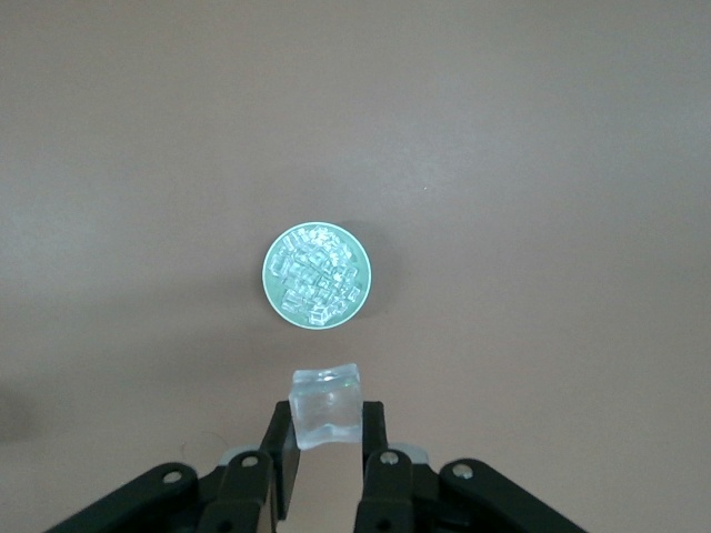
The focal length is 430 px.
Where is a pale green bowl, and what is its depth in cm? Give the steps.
Pixel: (274, 289)
Opposite edges: (262, 275), (370, 275)
Apparent size = 370 - 262 = 108 px
Real size: about 13.5 cm
Distance = focal length * real size / apparent size = 430 * 13.5 / 108 = 53.8 cm
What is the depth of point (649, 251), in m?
0.589
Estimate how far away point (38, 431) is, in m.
0.606
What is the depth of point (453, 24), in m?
0.547
